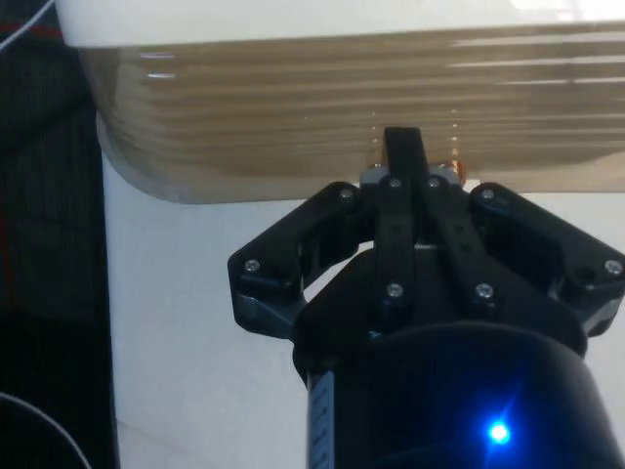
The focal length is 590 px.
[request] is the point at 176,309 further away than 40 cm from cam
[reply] Yep
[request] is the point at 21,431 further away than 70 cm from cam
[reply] Yep
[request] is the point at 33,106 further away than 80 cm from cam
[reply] Yep
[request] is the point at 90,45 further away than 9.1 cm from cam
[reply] Yep
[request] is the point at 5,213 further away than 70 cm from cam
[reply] Yep
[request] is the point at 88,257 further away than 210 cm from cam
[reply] Nope
